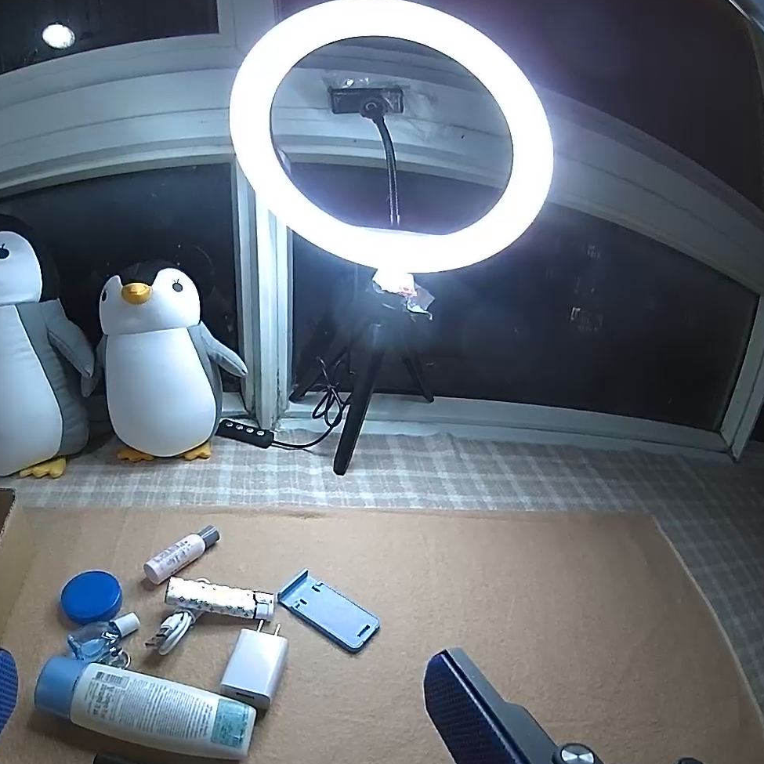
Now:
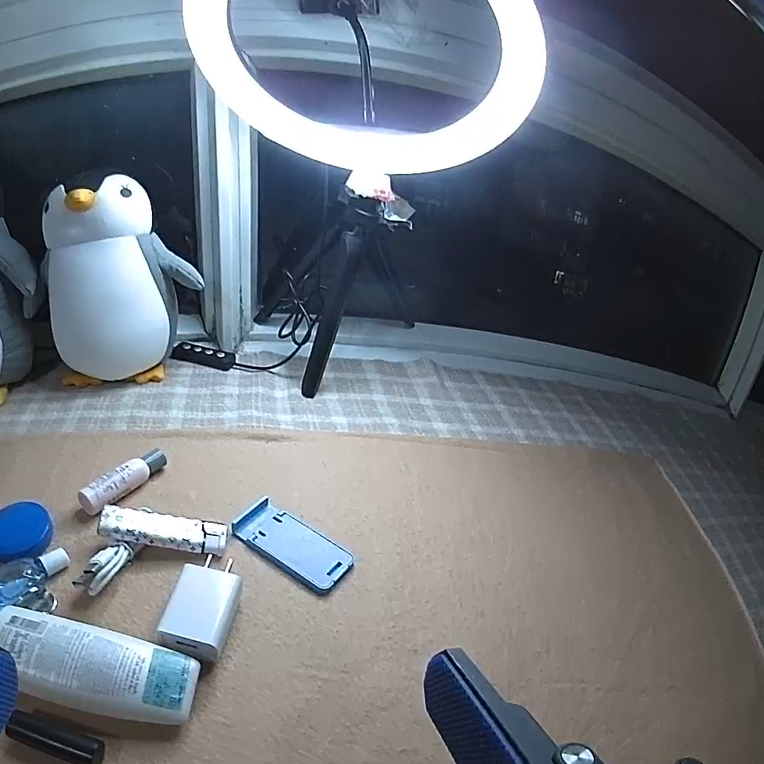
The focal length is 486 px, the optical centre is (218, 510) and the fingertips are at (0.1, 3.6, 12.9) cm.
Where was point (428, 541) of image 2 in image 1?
[441, 606]
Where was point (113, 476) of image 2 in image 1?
[174, 550]
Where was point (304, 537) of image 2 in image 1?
[338, 604]
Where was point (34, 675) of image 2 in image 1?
[120, 721]
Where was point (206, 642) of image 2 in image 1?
[261, 693]
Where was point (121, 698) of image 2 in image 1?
[193, 739]
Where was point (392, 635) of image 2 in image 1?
[410, 686]
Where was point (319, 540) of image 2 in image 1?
[351, 607]
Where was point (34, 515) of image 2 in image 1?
[106, 584]
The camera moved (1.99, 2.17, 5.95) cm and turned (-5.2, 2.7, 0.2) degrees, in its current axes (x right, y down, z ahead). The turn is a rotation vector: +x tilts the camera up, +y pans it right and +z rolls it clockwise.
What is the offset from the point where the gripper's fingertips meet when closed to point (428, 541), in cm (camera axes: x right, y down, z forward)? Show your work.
Same point in image 1: (441, 606)
Lens distortion: too large to triangulate
Estimated depth ≈ 31.1 cm
Right of the camera ≈ 14.4 cm
Down from the camera ≈ 2.2 cm
From the fingertips = (right, down, depth) − fingertips = (14.4, 2.2, 31.1) − (0.1, 3.6, 12.9) = (14.3, -1.4, 18.2) cm
Is that point where the fingertips would close? no
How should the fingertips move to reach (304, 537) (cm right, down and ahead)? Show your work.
Same point in image 1: (338, 604)
Lens distortion: too large to triangulate
Estimated depth ≈ 31.2 cm
Right of the camera = (x − centre x) × depth ÷ focal length = (304 − 218) × 31.2 ÷ 486 = 5.5 cm
Down from the camera = (y − centre y) × depth ÷ focal length = (537 − 510) × 31.2 ÷ 486 = 1.7 cm
From the fingertips = (right, down, depth) − fingertips = (5.5, 1.7, 31.2) − (0.1, 3.6, 12.9) = (5.4, -1.9, 18.3) cm
Is that point where the fingertips would close? no
